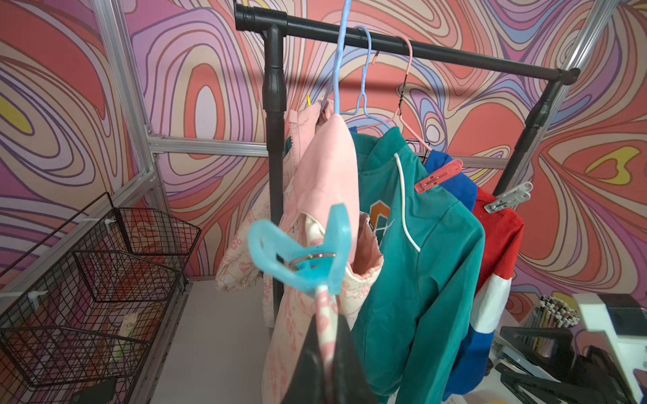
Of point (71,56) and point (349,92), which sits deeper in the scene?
point (349,92)
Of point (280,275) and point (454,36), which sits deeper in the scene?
point (454,36)
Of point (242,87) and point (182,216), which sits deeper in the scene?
point (182,216)
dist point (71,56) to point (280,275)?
22.1 inches
